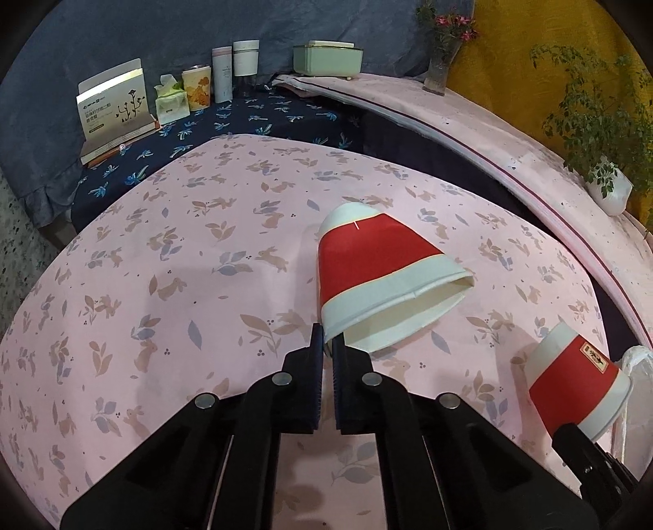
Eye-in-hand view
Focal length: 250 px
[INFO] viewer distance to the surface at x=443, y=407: 0.06 m
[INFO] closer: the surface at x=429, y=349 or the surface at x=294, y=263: the surface at x=429, y=349
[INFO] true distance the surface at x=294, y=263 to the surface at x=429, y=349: 0.11 m
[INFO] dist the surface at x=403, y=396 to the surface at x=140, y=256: 0.23 m
